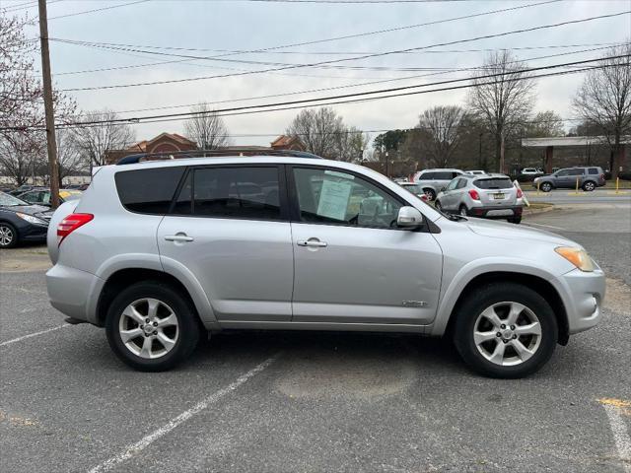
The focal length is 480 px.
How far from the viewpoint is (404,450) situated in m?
2.88

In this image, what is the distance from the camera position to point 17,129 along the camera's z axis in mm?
14633

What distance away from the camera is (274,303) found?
12.7 feet

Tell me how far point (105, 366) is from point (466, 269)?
3.18 m

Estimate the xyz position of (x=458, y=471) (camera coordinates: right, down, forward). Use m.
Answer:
(0.79, 1.30, 2.67)

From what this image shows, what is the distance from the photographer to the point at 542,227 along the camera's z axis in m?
14.3

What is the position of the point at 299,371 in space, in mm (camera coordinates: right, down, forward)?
(-136, 1132, 4035)

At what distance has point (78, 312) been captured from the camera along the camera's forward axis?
13.4 ft

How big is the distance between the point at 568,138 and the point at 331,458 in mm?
66796

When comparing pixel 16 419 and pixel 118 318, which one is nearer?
pixel 16 419

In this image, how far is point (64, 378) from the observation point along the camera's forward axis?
157 inches

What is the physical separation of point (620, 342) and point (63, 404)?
490cm

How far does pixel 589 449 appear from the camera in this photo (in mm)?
2850

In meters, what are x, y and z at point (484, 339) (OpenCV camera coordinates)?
(1.32, 0.81, 3.78)

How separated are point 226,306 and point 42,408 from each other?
147 cm

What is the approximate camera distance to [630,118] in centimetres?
5041

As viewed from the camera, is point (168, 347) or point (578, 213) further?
point (578, 213)

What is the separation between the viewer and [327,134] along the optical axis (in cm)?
6744

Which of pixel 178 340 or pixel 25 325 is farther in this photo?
pixel 25 325

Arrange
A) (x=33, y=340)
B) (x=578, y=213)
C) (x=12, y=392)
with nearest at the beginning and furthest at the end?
1. (x=12, y=392)
2. (x=33, y=340)
3. (x=578, y=213)

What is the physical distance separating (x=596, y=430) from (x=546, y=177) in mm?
40737

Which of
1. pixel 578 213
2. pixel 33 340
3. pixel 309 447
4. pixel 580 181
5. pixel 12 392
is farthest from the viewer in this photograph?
pixel 580 181

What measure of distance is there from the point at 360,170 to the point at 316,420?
196 cm
